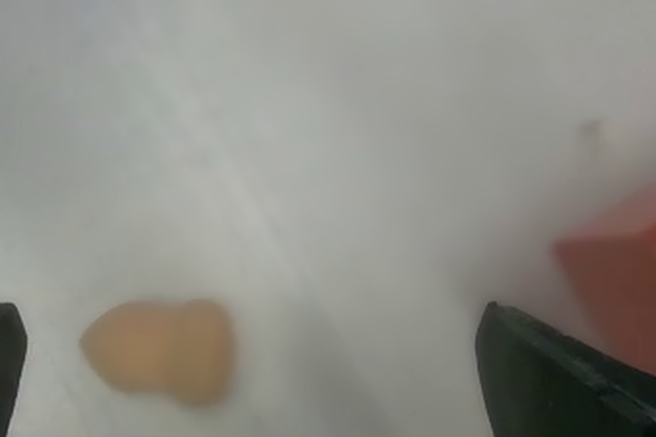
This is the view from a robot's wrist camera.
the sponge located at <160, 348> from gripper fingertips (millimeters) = 125
